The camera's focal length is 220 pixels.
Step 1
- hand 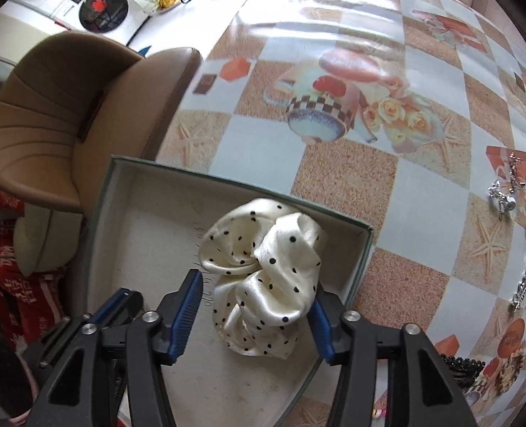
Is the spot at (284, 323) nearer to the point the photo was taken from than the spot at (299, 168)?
yes
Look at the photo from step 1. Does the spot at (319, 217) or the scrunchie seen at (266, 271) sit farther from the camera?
spot at (319, 217)
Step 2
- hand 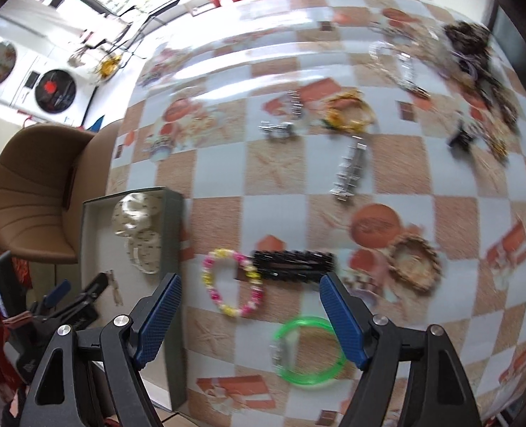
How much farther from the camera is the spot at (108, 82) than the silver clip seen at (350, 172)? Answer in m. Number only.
1.283
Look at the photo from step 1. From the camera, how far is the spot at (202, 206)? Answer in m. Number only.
0.159
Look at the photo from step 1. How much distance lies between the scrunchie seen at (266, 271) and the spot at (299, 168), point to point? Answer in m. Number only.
0.083
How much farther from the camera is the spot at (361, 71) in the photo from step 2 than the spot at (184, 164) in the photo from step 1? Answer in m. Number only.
0.030
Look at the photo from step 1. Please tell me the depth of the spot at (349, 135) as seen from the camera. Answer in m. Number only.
0.140
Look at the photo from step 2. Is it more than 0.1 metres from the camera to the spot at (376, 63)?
yes
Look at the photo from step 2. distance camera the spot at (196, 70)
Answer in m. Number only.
0.285
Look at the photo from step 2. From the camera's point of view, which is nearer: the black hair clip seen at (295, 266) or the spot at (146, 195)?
black hair clip seen at (295, 266)
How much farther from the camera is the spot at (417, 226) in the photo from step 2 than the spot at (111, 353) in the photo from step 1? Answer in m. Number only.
0.113
